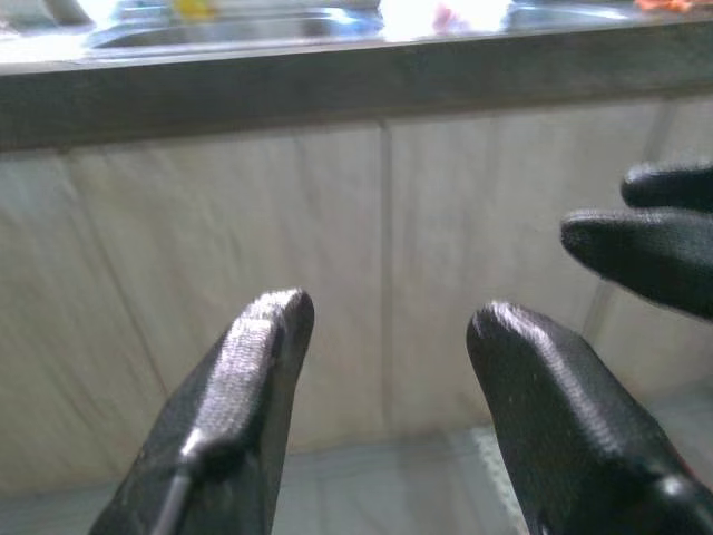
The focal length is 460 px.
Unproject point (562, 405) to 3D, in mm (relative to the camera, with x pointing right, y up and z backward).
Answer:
(29, -20, -66)

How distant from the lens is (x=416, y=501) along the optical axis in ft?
2.876

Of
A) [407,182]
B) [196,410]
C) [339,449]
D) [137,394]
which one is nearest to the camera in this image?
[196,410]

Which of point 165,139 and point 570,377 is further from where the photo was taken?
point 165,139

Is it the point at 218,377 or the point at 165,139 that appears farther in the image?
the point at 165,139

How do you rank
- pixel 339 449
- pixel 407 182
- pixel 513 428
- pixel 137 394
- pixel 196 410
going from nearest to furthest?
pixel 196 410 → pixel 513 428 → pixel 407 182 → pixel 137 394 → pixel 339 449

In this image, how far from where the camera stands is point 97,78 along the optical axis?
1.571ft

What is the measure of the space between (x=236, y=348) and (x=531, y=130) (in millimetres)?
616

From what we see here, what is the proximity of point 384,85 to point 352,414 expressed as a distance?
65.0 cm

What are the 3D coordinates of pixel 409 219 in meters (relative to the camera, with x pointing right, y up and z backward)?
(0.072, 0.071, -0.653)

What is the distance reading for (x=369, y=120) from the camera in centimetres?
55.7

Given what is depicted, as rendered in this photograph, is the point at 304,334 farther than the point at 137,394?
No

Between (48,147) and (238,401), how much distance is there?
597 millimetres

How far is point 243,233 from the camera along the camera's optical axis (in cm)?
63.3

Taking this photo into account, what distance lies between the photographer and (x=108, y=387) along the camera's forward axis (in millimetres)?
790

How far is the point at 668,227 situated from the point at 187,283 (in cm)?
64.1

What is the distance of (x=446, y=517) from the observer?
85.3 centimetres

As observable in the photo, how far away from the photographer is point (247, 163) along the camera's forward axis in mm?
571

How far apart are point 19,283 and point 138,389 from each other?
10.62 inches

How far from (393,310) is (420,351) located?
124 millimetres

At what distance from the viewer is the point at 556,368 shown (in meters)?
0.070

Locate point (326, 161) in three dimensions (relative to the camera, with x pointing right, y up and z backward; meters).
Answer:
(-0.042, 0.138, -0.582)

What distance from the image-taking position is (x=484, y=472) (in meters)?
0.914
